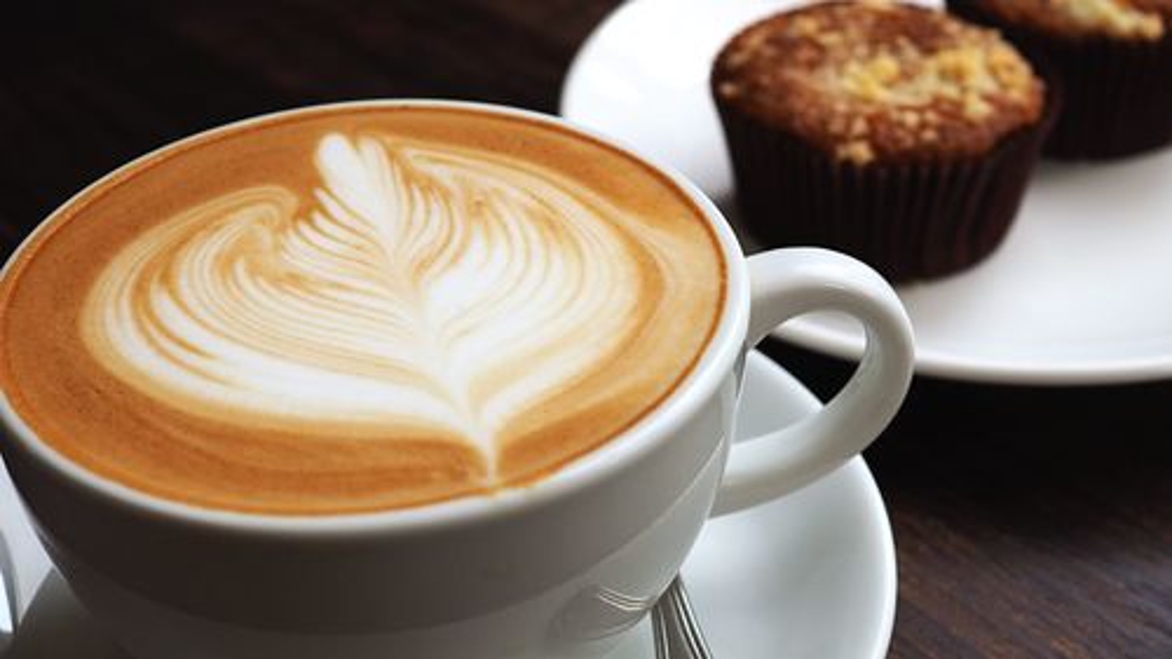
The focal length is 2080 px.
the cup handle at (854, 399) breadth (inches) = 0.9
more distant of the cup handle at (854, 399) / the muffin wrapper at (880, 198) = muffin wrapper
